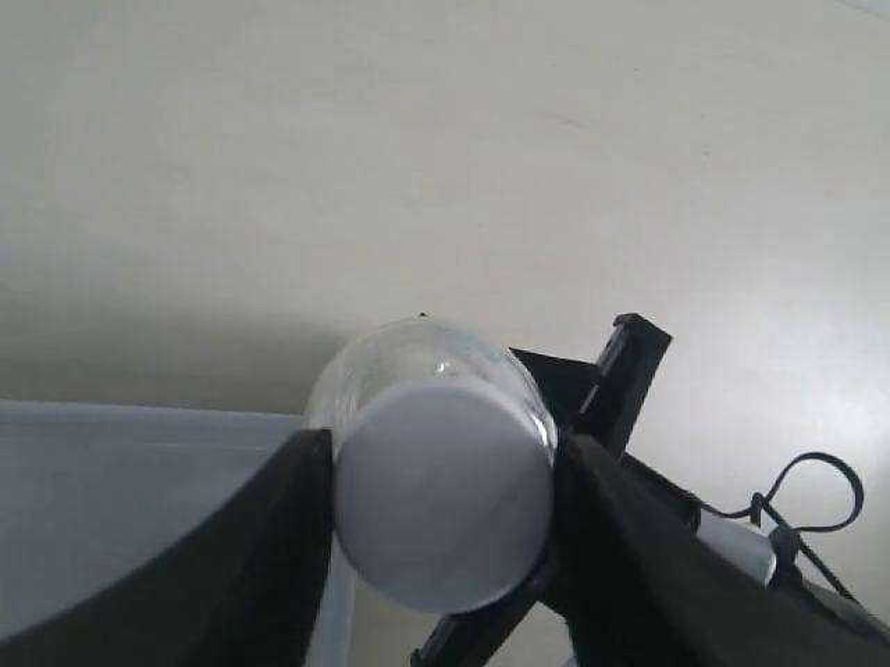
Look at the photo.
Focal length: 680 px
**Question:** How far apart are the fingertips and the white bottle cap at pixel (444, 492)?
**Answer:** 2.1 cm

